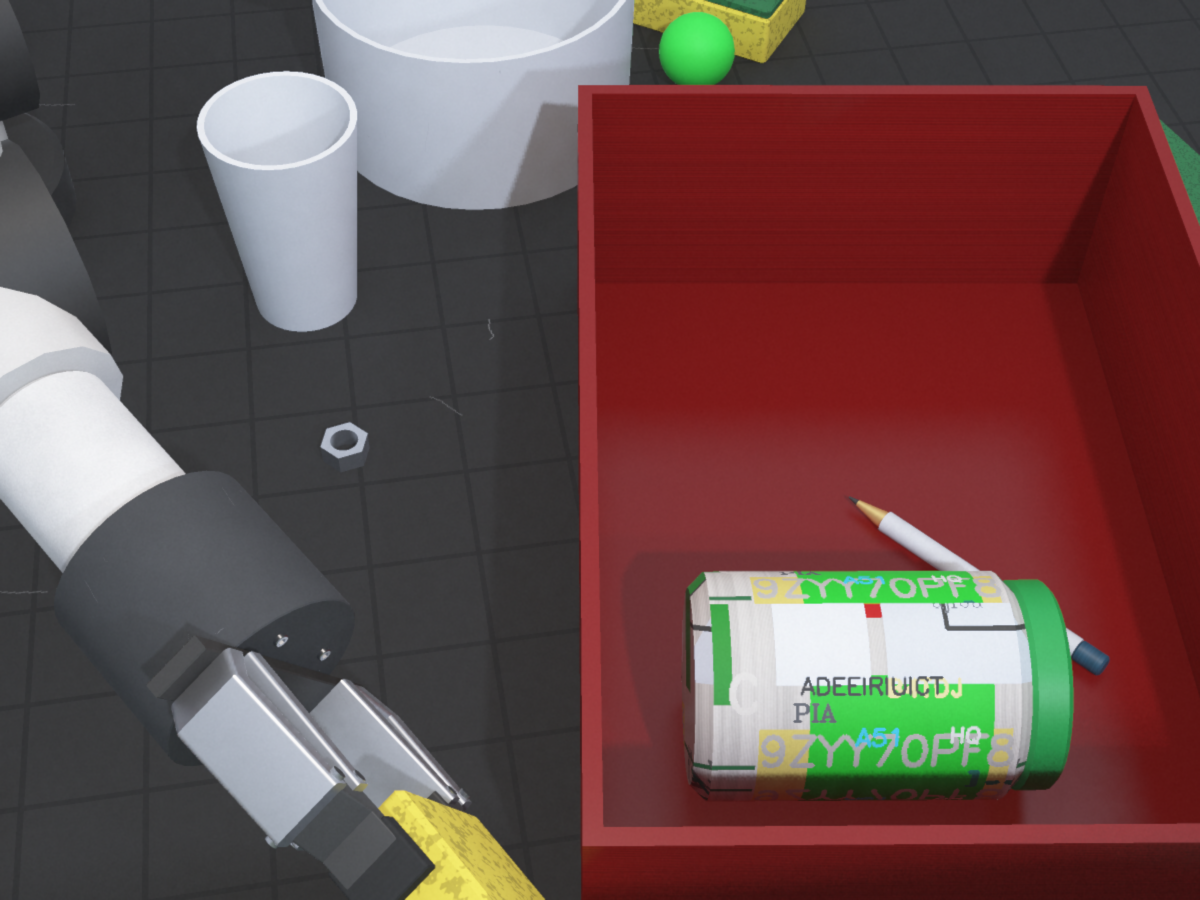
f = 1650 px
Report the depth value at the nut seen at (x=344, y=438). Answer in a sentence.

Seen from the camera, the nut seen at (x=344, y=438) lies at a depth of 0.76 m.

How far does the camera sit from the ball seen at (x=696, y=49)? Answer in a sentence.

From the lens, the ball seen at (x=696, y=49) is about 0.91 m away.

Let me check the distance from the nut seen at (x=344, y=438) to the ball seen at (x=696, y=49). Answer in a sentence.

Between the nut seen at (x=344, y=438) and the ball seen at (x=696, y=49), the distance is 0.32 m.

